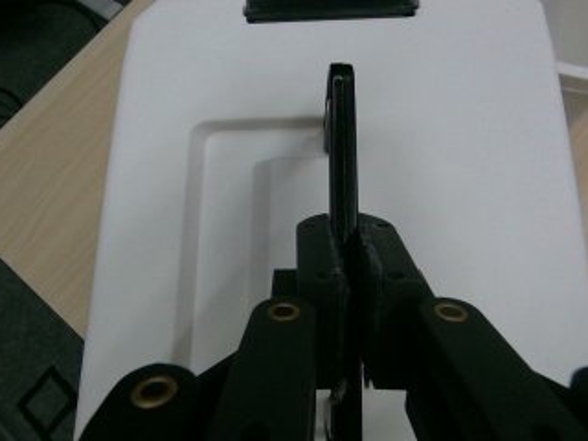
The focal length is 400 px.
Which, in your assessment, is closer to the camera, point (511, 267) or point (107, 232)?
point (511, 267)

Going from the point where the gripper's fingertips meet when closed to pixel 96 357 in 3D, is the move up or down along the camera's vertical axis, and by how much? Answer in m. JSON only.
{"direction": "down", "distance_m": 0.035}

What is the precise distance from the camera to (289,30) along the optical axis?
161 mm

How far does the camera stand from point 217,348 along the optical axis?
12.4cm

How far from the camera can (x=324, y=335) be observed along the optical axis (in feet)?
0.25

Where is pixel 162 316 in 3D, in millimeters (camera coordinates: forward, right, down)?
(127, -41, 30)

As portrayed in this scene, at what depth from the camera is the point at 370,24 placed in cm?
15.9

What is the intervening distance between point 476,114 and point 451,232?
0.05m

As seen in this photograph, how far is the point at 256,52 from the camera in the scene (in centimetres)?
16.0

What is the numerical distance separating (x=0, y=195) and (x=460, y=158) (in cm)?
41.8

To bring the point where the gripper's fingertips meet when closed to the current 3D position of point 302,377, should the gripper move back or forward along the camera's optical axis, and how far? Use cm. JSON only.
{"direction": "back", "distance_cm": 5.8}

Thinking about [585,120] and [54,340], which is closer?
[585,120]

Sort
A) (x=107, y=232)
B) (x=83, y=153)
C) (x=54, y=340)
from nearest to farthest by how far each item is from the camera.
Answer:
(x=107, y=232) < (x=83, y=153) < (x=54, y=340)

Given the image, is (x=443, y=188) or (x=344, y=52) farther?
(x=344, y=52)

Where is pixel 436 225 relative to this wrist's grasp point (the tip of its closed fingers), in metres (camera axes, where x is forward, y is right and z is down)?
(0.014, 0.033, -0.006)

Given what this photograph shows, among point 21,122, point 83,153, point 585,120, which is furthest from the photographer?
point 21,122

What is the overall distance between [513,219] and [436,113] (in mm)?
46

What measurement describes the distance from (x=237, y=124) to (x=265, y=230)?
0.144ft

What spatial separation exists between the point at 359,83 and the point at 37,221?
34.3 cm

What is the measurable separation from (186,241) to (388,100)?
0.290 feet

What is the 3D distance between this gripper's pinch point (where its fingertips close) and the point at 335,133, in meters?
0.03

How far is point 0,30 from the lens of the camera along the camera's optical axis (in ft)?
4.63

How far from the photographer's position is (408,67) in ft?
0.49

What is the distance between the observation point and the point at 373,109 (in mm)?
144

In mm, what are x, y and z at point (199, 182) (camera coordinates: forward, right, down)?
(149, -35, -14)

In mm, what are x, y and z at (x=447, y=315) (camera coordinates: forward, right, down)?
(71, 28, 17)

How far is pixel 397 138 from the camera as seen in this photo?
0.14 meters
